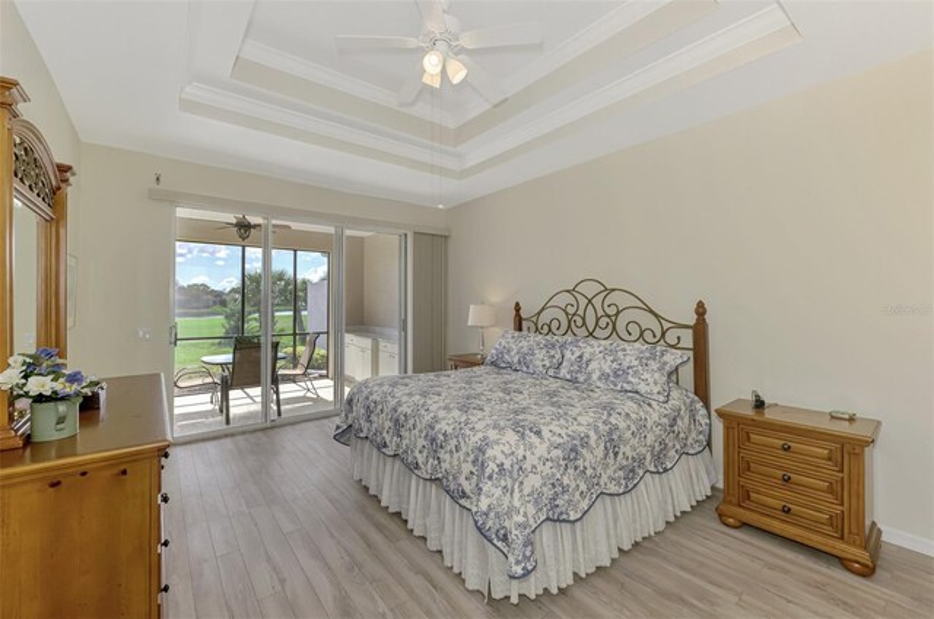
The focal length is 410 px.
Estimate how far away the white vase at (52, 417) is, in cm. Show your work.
Edges: (30, 419), (79, 419)
True size ≈ 16.1 cm
Apparent size = 79 − 30 = 49 px
Distance from the camera = focal length × true size / apparent size = 410 × 16.1 / 49 = 134.7 cm
